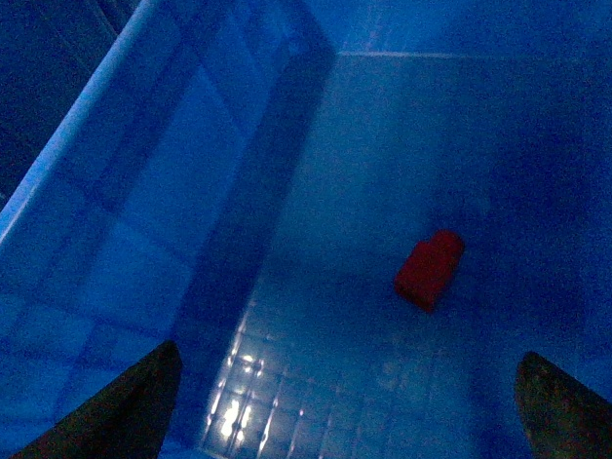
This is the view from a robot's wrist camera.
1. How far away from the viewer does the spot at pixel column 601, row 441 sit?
Around 69 mm.
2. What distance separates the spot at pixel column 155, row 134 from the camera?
The depth is 277 mm.
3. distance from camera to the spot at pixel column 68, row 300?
Its depth is about 231 mm.
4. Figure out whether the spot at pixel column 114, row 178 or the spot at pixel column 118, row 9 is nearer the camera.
The spot at pixel column 114, row 178 is closer.
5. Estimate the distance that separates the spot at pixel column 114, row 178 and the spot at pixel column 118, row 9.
Around 446 mm, point to point.
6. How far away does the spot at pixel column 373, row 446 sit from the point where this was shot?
It's 254 mm away.
